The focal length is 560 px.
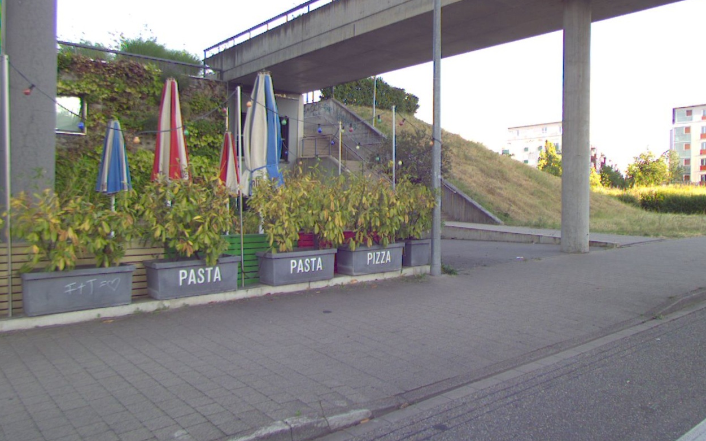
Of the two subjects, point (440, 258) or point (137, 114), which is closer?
point (440, 258)

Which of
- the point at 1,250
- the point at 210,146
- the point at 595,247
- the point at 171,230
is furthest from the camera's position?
the point at 210,146

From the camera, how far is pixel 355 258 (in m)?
8.18

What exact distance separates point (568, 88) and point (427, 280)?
6443mm

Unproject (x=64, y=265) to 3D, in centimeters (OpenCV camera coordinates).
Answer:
(-283, 42, 570)

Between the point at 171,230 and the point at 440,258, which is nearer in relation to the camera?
the point at 171,230

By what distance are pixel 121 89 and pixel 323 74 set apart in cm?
689

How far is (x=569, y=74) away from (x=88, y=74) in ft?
49.0

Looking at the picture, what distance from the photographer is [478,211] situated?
67.0 ft

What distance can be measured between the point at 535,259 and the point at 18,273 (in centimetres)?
837

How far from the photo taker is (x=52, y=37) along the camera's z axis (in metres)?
7.68

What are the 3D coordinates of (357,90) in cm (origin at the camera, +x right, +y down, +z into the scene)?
(27, -639, 2845)

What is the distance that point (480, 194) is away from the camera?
71.4 feet

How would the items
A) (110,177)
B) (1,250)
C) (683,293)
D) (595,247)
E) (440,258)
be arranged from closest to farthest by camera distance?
(1,250)
(683,293)
(440,258)
(595,247)
(110,177)

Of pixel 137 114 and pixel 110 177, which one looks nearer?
pixel 110 177

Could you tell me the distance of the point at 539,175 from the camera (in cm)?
2952

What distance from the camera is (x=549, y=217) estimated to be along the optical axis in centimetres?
1896

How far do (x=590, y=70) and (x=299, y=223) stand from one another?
8.10 metres

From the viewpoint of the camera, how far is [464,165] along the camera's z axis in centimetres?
2513

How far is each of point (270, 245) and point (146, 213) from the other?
1.93 meters

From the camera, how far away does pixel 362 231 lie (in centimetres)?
819

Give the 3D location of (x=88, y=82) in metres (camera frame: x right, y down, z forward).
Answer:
(-8.61, -4.35, 18.57)

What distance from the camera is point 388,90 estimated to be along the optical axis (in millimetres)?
29915
